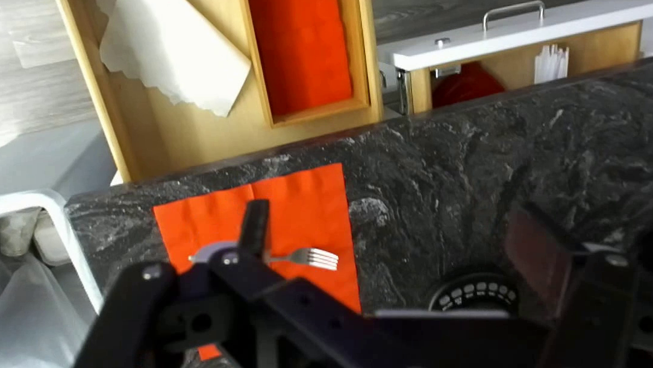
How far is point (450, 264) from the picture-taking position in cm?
69.5

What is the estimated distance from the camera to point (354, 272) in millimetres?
651

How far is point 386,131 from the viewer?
0.583 meters

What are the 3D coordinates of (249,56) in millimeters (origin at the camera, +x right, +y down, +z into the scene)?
(-114, -188, 641)

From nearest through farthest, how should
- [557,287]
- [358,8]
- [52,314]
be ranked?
[557,287] → [358,8] → [52,314]

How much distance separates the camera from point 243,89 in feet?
2.168

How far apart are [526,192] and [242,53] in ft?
1.550

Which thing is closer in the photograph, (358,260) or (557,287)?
(557,287)

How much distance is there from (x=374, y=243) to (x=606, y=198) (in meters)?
0.395

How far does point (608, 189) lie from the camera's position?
723mm

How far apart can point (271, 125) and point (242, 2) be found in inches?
6.63

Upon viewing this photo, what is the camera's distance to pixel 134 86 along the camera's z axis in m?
0.618

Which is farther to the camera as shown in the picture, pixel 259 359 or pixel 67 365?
pixel 67 365

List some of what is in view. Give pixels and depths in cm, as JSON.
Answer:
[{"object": "orange-red mat", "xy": [311, 209], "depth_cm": 59.5}]

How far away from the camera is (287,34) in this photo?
639 millimetres

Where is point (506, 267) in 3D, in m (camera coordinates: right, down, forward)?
(0.289, 0.134, 0.730)

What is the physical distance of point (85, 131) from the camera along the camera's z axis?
1130mm

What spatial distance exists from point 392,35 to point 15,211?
116.4 cm
